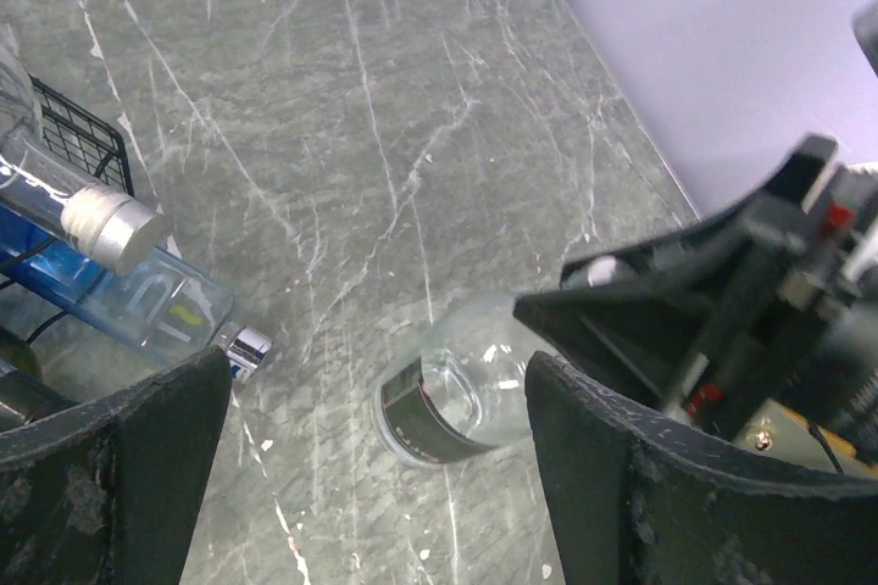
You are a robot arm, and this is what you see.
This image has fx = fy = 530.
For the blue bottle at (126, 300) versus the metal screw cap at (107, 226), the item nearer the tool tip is the metal screw cap.
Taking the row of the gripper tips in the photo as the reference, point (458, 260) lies above it.
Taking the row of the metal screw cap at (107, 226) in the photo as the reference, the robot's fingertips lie below it.
